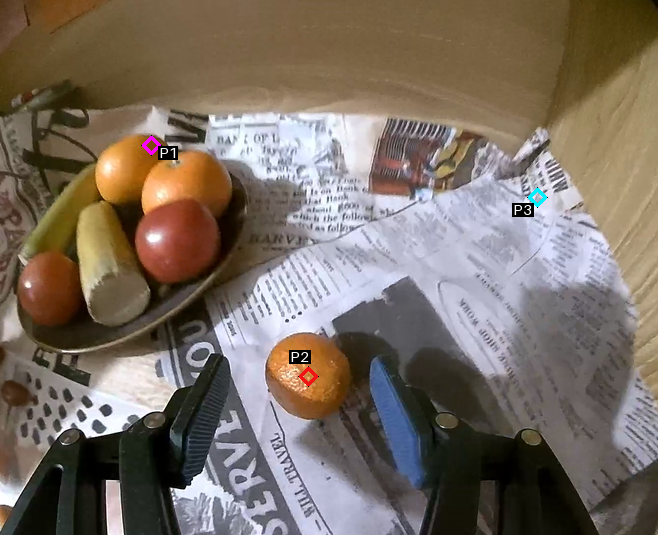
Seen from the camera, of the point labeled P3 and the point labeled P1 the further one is the point labeled P3.
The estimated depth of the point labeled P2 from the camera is 11.0 centimetres.
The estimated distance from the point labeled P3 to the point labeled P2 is 25.3 centimetres.
